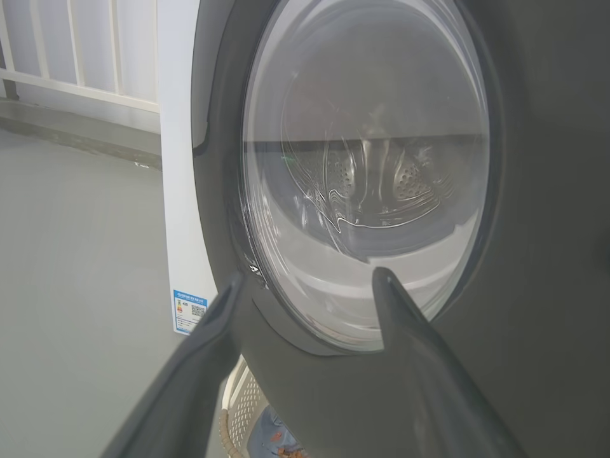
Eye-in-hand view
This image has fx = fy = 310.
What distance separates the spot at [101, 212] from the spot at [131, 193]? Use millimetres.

Close to 166 mm.

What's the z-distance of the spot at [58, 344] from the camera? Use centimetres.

I'd say 61.3 cm.

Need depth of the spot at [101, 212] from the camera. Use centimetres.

It's about 105.3 cm away.

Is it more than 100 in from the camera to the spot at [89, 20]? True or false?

false

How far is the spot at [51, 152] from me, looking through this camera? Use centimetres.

139.8 cm or so.

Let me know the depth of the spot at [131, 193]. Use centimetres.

Its depth is about 119.8 cm.

